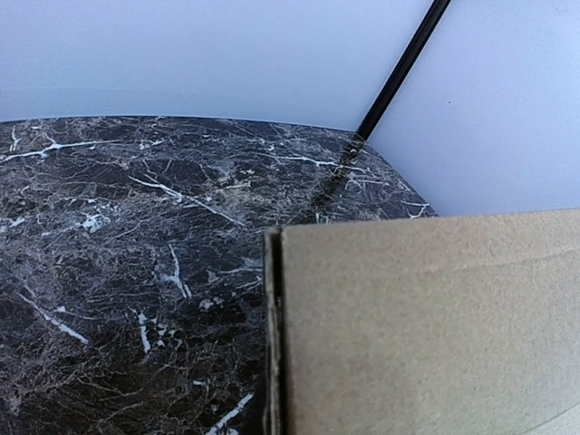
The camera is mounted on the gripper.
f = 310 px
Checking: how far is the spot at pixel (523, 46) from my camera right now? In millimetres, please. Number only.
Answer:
503
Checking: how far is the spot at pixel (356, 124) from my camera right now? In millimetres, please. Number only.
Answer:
875
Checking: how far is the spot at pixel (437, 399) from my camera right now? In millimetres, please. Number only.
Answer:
41
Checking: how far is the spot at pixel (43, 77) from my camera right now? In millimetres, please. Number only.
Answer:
359
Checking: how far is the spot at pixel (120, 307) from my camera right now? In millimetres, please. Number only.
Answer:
256
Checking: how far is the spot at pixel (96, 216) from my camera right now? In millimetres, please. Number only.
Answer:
313
